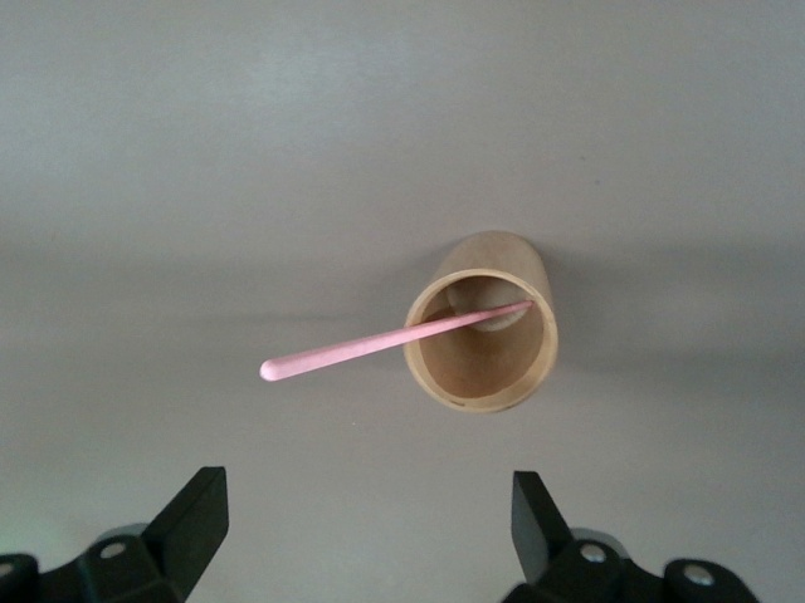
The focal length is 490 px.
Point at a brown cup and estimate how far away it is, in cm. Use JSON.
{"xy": [484, 367], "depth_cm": 31.1}
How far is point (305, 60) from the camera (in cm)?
35.1
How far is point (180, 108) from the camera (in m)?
0.383
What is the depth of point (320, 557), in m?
0.501
